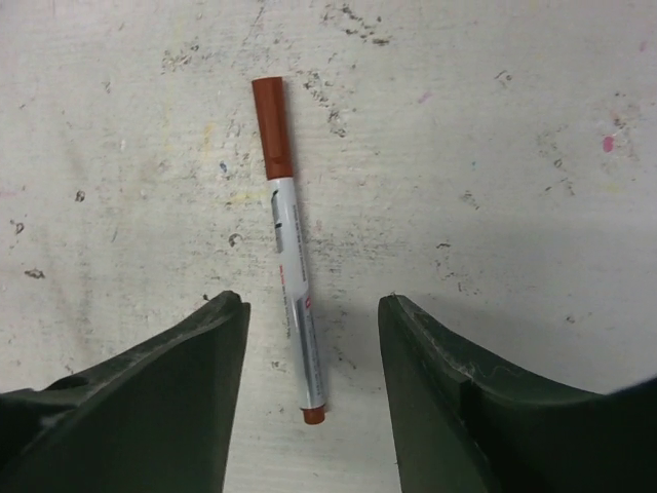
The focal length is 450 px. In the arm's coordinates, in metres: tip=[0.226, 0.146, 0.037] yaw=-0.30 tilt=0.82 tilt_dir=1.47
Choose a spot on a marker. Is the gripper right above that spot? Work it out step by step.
Marker: at (267, 86)
Spot straight below the gripper: (330, 284)
Gap right in the image: about -0.023 m
Gap up in the image: about 0.079 m
Image right, in the arm's axes = (cos(yaw), sin(yaw)) = (cos(-0.30), sin(-0.30)) = (0.955, -0.296)
Image up, in the arm's axes = (-sin(yaw), cos(yaw)) = (0.296, 0.955)
Move = gap right * image right + gap up * image up = -0.023 * (0.955, -0.296) + 0.079 * (0.296, 0.955) = (0.001, 0.082) m
New position = tip + move = (0.226, 0.146) + (0.001, 0.082) = (0.227, 0.228) m
Length of the move = sqrt(0.001^2 + 0.082^2) = 0.082 m
Lined up (within 0.02 m)? 0.082 >= 0.02, so no
